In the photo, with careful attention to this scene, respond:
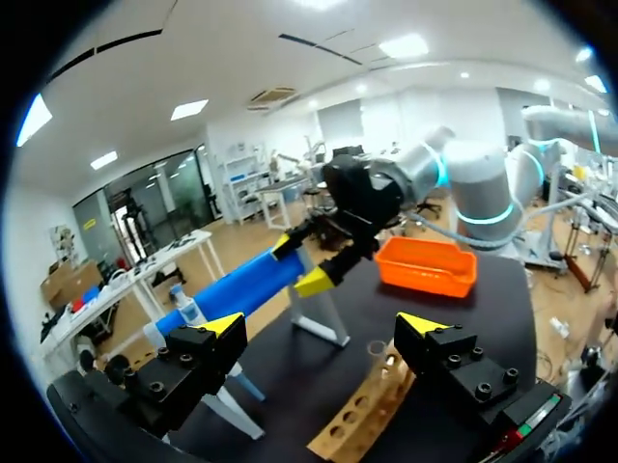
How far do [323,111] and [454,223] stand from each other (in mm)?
5531

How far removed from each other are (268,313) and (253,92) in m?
3.639

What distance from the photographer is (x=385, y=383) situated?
0.246 m

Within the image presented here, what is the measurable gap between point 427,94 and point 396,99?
84.8 centimetres

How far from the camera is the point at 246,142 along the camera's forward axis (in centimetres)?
442.3

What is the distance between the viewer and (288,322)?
0.525 m

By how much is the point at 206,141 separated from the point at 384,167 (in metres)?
5.083

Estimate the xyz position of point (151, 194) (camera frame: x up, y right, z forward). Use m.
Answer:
(1.215, -4.329, 3.867)

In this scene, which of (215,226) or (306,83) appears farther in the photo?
(215,226)

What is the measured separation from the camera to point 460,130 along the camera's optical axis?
3.396 meters

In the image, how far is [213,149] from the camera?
12.753ft

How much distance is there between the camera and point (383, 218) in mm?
261

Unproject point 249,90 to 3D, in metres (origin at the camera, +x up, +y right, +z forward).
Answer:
(2.645, -1.212, 2.708)

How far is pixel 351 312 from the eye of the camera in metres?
0.519

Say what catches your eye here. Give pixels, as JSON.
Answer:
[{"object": "test tube", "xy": [376, 353]}]

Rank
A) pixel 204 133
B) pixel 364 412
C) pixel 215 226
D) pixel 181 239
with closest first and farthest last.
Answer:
1. pixel 364 412
2. pixel 181 239
3. pixel 204 133
4. pixel 215 226

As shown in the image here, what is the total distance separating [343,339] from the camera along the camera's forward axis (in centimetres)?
41.8

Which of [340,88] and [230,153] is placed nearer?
[340,88]
